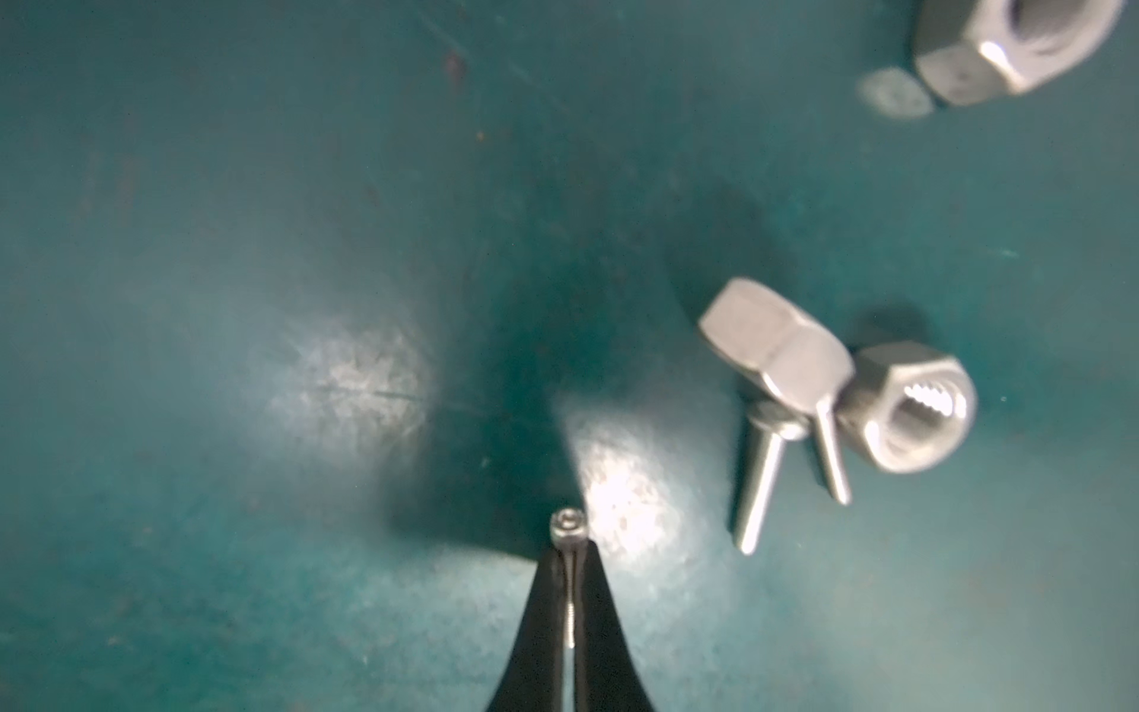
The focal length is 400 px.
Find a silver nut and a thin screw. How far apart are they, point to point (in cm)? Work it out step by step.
Silver nut: pixel (907, 406), depth ≈ 7.9 cm
Thin screw: pixel (780, 426), depth ≈ 8.5 cm
Gap in the image plane ≈ 2.3 cm
Depth gap = 8.5 - 7.9 = 0.6 cm
Total distance = √(gap in the image plane² + depth gap²) = √(2.3² + 0.6²) = 2.4 cm
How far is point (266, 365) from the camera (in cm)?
7.5
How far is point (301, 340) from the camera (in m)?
0.07
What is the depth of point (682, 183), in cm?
7.3
